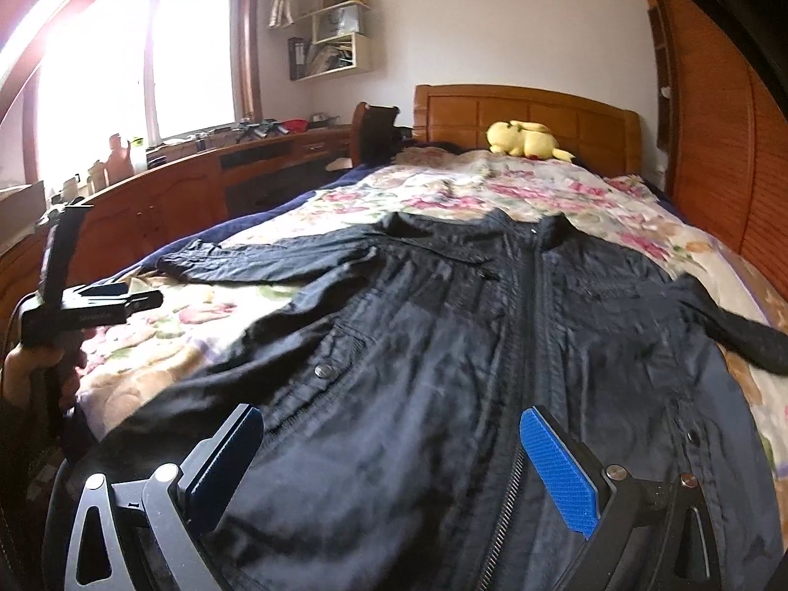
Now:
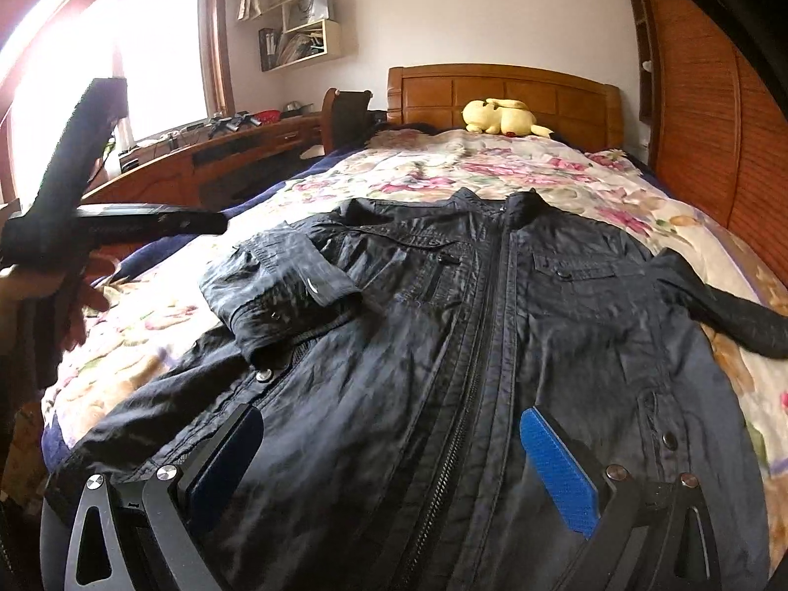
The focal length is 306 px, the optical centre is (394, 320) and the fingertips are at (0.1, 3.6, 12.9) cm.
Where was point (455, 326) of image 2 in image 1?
[504, 335]
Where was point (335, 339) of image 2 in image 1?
[395, 341]
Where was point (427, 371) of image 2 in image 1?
[486, 373]
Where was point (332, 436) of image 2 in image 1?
[413, 430]
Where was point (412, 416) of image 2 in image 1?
[483, 412]
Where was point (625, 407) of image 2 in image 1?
[655, 408]
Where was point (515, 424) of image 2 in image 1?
[567, 421]
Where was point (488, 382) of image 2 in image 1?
[540, 384]
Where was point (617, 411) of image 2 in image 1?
[649, 410]
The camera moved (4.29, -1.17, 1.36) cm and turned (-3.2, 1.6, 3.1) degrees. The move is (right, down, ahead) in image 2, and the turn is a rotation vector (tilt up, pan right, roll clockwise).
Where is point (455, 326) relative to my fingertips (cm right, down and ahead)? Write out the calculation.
In image 1: (504, 335)
Lens distortion: too large to triangulate
Depth by eye: about 26.2 cm
Right of the camera = (x - centre x) * depth / focal length = (455 - 394) * 26.2 / 306 = 5.2 cm
Down from the camera = (y - centre y) * depth / focal length = (326 - 320) * 26.2 / 306 = 0.5 cm
Offset = (right, down, depth) - fingertips = (5.2, 0.5, 26.2) - (0.1, 3.6, 12.9) = (5.1, -3.1, 13.3) cm
Between the fingers? no
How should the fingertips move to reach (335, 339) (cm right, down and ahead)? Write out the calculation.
In image 1: (395, 341)
Lens distortion: small
Without the rotation = (395, 341) rotated by (3.2, -1.6, -3.1) degrees = (387, 324)
Disparity in x = 387 - 335 = 52 px
Pixels from centre = 387 - 394 = -7 px
Depth = (focal length * move right - pixels from centre * move ahead) / disparity = (306 * 4.29 - (-7) * 1.36) / 52 = (1312.74 - (-9.52)) / 52 = 1322.26 / 52 = 25.4 cm
Right of the camera = (x - centre x) * depth / focal length = (335 - 394) * 25.4 / 306 = -4.9 cm
Down from the camera = (y - centre y) * depth / focal length = (339 - 320) * 25.4 / 306 = 1.6 cm
Offset = (right, down, depth) - fingertips = (-4.9, 1.6, 25.4) - (0.1, 3.6, 12.9) = (-5.0, -2.0, 12.5) cm
Between the fingers? no
